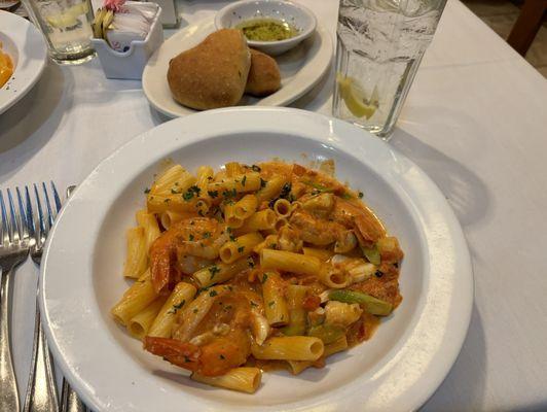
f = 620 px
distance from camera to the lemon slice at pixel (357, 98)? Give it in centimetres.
Around 57.2 centimetres
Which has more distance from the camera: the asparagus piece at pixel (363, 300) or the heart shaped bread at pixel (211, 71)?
The heart shaped bread
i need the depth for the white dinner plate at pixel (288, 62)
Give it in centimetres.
Around 65.1 centimetres
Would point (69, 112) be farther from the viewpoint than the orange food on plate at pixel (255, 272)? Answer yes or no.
Yes
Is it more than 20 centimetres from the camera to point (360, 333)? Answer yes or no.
Yes
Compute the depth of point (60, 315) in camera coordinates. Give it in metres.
Around 0.403 metres
